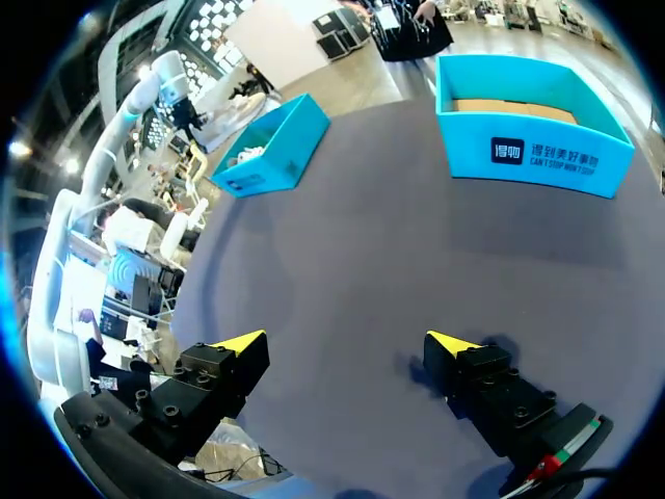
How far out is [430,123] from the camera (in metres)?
0.435

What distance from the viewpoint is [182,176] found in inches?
180.53

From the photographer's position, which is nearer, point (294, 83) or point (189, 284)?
point (189, 284)

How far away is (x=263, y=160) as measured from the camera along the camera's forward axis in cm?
48.3

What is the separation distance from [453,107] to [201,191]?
4804mm

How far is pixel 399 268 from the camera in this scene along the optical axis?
34.2cm

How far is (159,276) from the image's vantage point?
2.354 m

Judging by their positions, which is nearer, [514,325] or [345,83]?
[514,325]

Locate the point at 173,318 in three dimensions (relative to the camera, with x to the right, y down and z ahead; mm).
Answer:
(-809, 292, 744)

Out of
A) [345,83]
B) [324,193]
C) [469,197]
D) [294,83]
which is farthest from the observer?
[294,83]

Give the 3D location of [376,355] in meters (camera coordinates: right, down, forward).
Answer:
(0.044, 0.150, 0.304)

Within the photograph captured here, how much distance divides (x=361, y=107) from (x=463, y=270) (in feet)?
8.383

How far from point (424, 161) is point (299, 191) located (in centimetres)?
32.7

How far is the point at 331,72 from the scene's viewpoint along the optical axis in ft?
11.306

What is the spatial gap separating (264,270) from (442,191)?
427 mm

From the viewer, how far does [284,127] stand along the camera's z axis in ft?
1.647

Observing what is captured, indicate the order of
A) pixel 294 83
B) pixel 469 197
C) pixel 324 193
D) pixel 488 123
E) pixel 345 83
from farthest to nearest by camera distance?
pixel 294 83 → pixel 345 83 → pixel 324 193 → pixel 469 197 → pixel 488 123

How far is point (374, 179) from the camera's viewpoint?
0.445 meters

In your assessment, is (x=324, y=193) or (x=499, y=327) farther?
(x=324, y=193)

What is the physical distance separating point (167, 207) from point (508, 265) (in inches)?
229.78

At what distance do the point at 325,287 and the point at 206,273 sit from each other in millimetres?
548

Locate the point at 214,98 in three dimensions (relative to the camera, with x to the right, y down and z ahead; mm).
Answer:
(-4110, -4872, 4499)

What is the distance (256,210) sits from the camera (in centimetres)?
64.1
